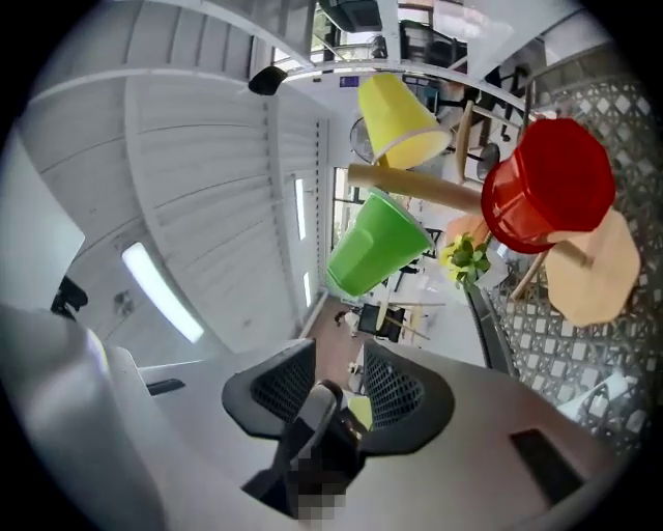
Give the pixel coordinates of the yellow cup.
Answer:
[400, 119]

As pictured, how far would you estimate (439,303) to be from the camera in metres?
1.823

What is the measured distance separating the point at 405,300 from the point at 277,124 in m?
4.265

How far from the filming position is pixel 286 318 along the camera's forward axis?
411.4cm

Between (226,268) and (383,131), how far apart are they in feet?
8.228

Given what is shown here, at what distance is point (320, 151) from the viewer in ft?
11.192

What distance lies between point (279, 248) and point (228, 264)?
1.222 meters

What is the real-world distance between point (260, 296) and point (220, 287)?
39.83 inches

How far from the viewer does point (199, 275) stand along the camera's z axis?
5.120ft

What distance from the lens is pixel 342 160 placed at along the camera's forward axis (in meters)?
3.451

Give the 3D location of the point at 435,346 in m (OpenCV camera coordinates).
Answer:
(1.152, 0.993, 1.583)

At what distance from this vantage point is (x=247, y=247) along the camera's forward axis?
2271mm

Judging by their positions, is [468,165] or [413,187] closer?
[413,187]

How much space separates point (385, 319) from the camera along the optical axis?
7.411 ft

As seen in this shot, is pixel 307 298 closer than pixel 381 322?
No

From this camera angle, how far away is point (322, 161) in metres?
3.535

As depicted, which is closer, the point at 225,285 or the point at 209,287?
the point at 209,287

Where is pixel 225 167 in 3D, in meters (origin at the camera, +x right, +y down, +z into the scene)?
(-1.425, -1.208, 1.512)
